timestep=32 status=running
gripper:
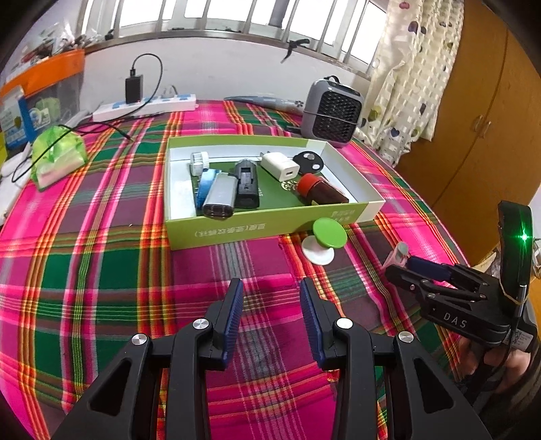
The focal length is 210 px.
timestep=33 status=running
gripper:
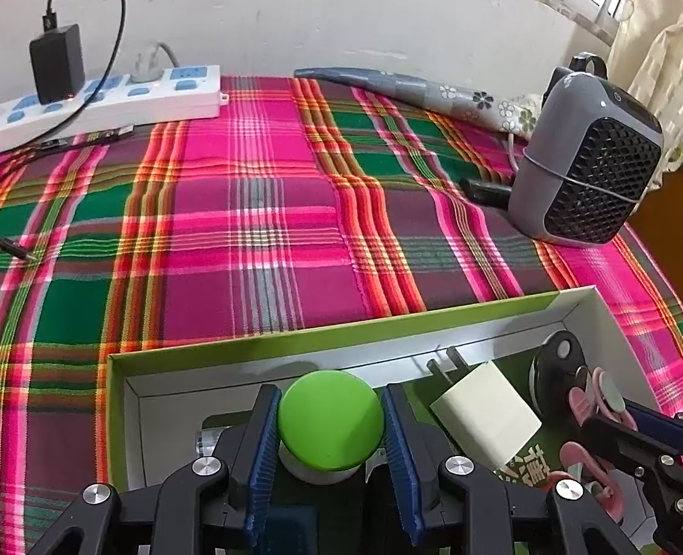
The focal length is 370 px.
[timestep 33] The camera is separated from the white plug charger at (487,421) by 13.0 centimeters.
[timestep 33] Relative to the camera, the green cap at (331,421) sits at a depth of 10.6 centimeters.
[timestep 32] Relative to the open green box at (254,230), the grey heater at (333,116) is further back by 16.0 centimeters.
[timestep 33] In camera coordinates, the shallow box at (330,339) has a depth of 13.2 centimeters.
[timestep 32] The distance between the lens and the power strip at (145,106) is 33.3 centimeters.
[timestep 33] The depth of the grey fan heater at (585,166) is 19.5 centimeters.
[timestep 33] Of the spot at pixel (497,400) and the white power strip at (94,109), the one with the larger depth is the white power strip at (94,109).
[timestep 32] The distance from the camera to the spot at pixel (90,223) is 15.0 centimeters.
